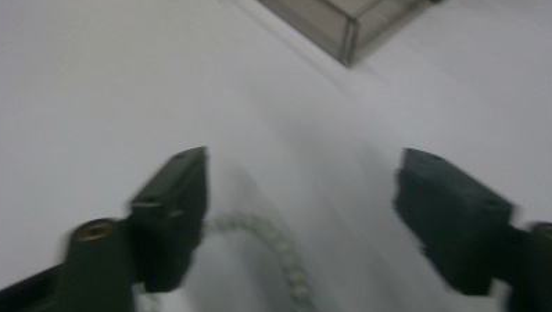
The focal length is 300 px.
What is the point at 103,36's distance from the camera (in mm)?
184

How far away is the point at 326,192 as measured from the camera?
0.450ft

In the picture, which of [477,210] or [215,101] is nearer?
[477,210]

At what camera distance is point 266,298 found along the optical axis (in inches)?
4.63

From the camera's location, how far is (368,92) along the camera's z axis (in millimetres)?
162

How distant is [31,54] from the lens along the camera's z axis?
0.178 m

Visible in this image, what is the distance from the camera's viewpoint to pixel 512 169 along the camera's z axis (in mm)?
141

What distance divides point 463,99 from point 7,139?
237mm

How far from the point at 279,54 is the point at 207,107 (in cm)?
5.3

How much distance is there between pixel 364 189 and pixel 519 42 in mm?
137

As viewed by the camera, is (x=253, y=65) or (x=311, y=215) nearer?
(x=311, y=215)

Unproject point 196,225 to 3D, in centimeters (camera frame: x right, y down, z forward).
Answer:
(-2.2, 1.9, 8.1)

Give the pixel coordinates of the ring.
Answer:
[285, 257]

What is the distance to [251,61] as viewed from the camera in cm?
17.3

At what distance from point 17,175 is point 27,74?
6.6cm

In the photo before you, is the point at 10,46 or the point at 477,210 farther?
the point at 10,46

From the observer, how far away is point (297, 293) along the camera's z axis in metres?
0.118

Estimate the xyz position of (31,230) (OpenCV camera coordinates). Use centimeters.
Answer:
(-10.7, 3.3, 13.0)
